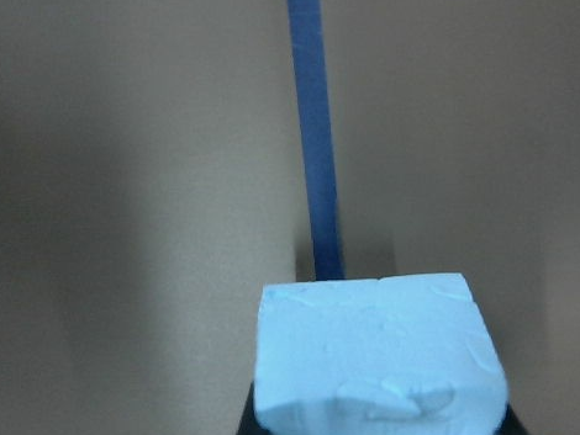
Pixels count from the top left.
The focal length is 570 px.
**Could you estimate how far the spot at pixel 451,143 is from the camera? In cm, please. Use a full sentence.**
The estimated depth of the spot at pixel 451,143 from the camera is 18.2 cm.

**Could you estimate how far the spot at pixel 406,250 is from the camera? In cm, please. Use a full sentence.**
The estimated depth of the spot at pixel 406,250 from the camera is 19.3 cm.

**Could you estimate how far the spot at pixel 14,377 is from the camera? In cm, please. Use a full sentence.**
The estimated depth of the spot at pixel 14,377 from the camera is 22.4 cm.

**Could you estimate how far the spot at pixel 84,260 is from the camera? In cm, please. Use a full sentence.**
The estimated depth of the spot at pixel 84,260 from the camera is 20.8 cm.

